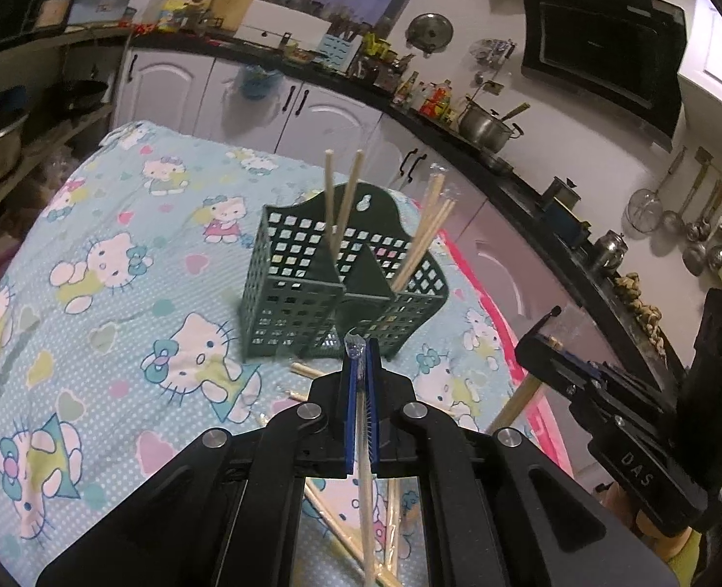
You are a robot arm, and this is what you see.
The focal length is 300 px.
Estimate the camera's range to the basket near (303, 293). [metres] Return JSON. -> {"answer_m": 0.223}
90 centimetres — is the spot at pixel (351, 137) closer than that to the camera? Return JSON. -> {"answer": false}
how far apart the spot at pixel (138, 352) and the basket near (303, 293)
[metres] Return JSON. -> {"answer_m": 0.159}
